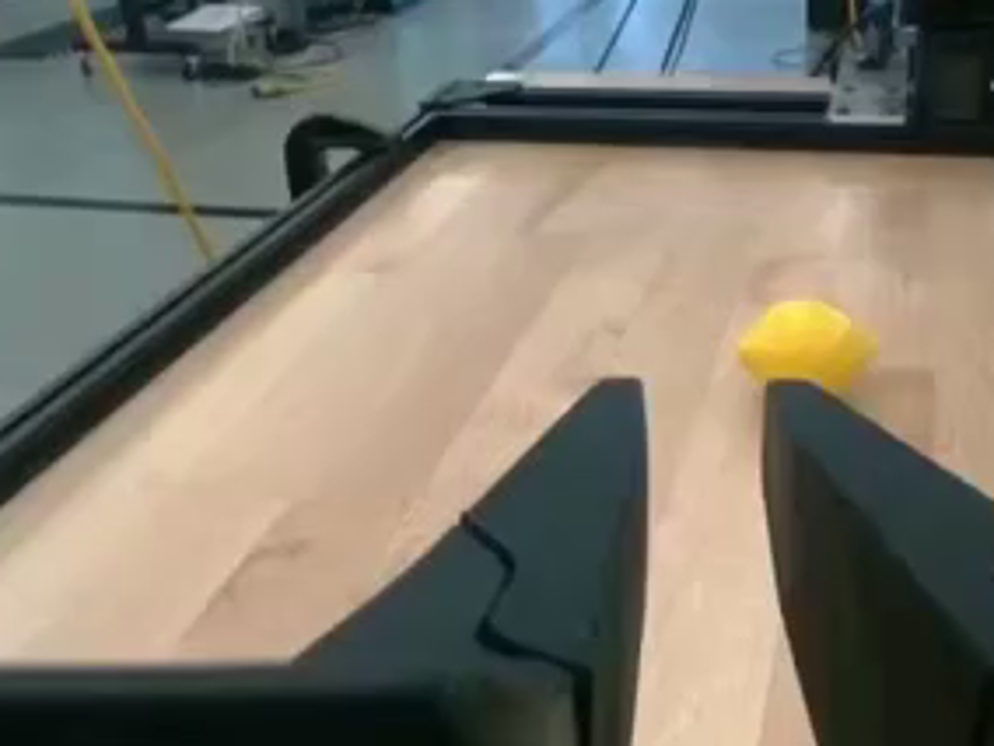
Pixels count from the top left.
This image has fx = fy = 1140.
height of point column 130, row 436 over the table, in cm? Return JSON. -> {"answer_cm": 0}
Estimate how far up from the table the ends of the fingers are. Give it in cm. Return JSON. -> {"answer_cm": 20}
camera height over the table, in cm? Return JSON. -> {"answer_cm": 27}
